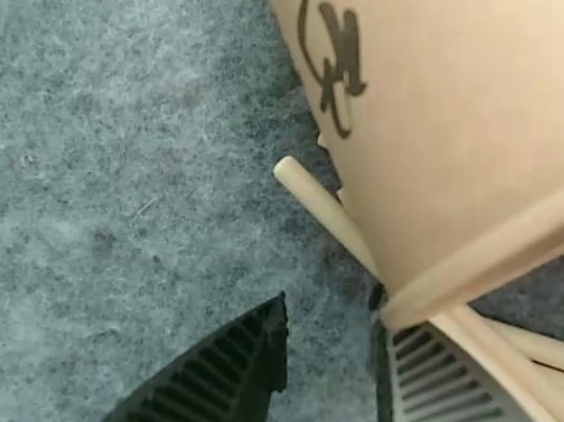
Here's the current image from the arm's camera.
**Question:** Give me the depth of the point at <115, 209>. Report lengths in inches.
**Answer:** I'd say 5.7 inches.

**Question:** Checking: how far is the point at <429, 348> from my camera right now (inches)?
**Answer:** 3.9 inches from the camera.

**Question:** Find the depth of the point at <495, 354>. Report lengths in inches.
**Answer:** Roughly 4.6 inches.

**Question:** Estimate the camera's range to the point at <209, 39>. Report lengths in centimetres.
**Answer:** 14.4 centimetres or so.

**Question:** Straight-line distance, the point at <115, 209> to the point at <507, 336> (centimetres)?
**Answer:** Roughly 9.5 centimetres in a straight line.

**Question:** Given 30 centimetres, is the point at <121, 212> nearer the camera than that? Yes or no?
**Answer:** Yes

